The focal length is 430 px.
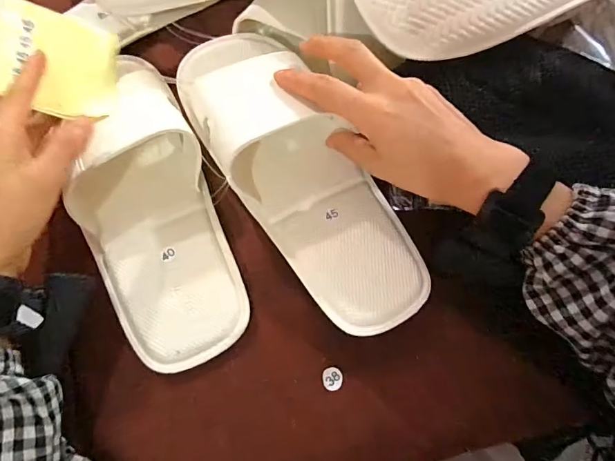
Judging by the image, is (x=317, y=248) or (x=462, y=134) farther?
(x=317, y=248)

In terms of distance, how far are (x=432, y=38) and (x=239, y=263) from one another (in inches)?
8.86

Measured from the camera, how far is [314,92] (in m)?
0.300

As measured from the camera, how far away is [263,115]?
1.043 feet

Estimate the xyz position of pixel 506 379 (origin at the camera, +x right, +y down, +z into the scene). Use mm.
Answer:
(220, 166, 479)

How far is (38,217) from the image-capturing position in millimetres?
279

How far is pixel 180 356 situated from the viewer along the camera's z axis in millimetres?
304

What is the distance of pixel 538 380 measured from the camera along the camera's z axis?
463 mm

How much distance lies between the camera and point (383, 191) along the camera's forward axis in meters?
0.351

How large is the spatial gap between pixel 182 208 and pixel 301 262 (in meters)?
0.110

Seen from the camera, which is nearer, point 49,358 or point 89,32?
point 49,358

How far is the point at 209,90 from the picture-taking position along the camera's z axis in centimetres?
33.6

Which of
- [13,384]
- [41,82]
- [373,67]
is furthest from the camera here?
[41,82]

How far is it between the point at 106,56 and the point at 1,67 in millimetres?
77

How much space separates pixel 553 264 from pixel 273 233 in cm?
19.0

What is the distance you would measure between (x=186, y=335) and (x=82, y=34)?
0.253m

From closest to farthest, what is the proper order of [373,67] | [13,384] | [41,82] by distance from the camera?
[13,384], [373,67], [41,82]

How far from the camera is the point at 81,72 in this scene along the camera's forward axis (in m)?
0.343

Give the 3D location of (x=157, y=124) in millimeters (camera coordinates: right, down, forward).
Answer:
(-115, -82, 334)

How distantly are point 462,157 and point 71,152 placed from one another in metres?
0.258

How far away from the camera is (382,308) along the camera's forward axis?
304 mm

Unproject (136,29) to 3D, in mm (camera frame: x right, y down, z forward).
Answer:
(-163, -192, 413)
